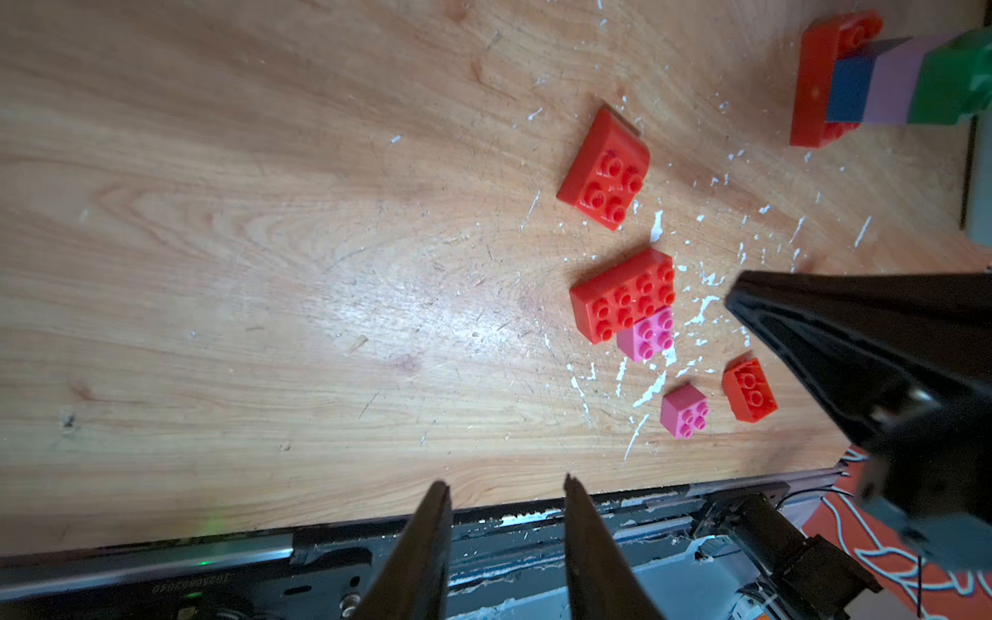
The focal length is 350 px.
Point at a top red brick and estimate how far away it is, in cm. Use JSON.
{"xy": [604, 182], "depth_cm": 17.3}
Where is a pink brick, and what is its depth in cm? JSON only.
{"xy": [683, 405], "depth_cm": 29.2}
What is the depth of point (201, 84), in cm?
11.9
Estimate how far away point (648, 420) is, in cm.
30.7
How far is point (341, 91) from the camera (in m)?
0.134
